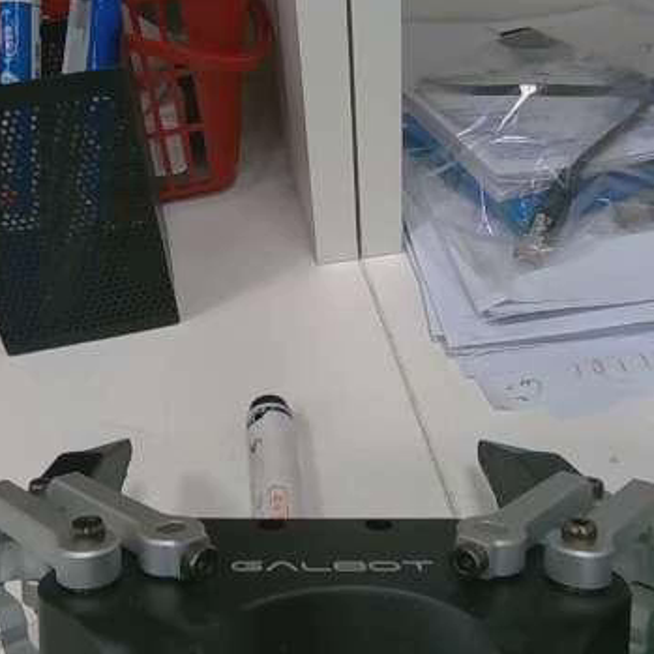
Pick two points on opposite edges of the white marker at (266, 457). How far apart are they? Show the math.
Real size ≈ 1.5 cm
Endpoints: (247, 459), (297, 456)
Size in pixels = √((297 - 247)² + (459 - 456)²) = 50 px
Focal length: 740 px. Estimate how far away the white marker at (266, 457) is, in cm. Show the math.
Depth = focal length × real size / size in pixels = 740 × 1.5 / 50 = 22.2 cm
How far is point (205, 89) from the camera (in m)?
0.337
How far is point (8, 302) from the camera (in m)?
0.281
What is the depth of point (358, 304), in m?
0.300
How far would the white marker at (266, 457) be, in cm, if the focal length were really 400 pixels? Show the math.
Depth = focal length × real size / size in pixels = 400 × 1.5 / 50 = 12.0 cm
